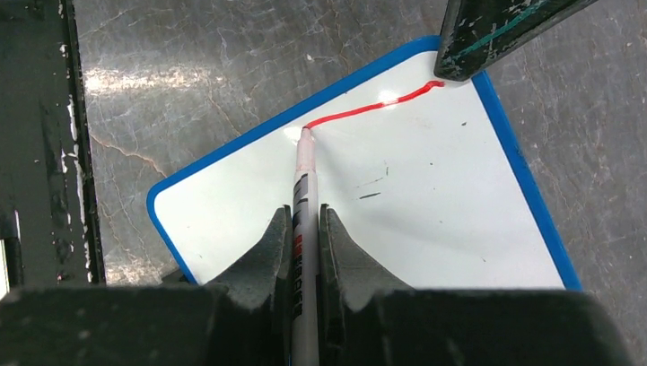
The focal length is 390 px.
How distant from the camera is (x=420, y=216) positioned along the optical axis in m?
0.182

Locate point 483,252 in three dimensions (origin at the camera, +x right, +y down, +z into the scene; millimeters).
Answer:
(72, 31, 178)

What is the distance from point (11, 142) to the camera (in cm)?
24.2

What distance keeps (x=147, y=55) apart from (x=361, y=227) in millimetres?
193

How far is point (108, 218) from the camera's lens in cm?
26.2

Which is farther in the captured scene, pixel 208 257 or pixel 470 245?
pixel 208 257

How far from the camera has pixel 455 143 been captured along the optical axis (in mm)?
164

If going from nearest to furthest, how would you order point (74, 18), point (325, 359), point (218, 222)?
point (325, 359) < point (218, 222) < point (74, 18)

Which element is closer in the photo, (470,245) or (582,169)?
(470,245)

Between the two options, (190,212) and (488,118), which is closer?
(488,118)

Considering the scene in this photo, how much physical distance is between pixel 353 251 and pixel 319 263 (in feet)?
0.083

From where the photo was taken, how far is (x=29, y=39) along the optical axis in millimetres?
242

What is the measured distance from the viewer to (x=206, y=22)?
27.4 centimetres

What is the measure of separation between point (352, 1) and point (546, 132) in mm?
218

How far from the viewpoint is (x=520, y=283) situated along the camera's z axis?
176 millimetres

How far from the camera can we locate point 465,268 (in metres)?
0.184

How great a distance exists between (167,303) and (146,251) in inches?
10.39

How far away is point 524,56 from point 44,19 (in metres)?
0.384

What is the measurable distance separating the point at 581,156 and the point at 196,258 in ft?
1.198

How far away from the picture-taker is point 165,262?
27.3 centimetres

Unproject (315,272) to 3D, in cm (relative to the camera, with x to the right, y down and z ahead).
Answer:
(-0.3, 2.7, 11.8)

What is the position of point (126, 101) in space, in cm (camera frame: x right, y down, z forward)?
(-13.6, -5.6, 26.2)

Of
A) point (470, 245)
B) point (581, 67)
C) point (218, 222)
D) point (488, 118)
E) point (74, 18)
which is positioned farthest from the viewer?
point (581, 67)
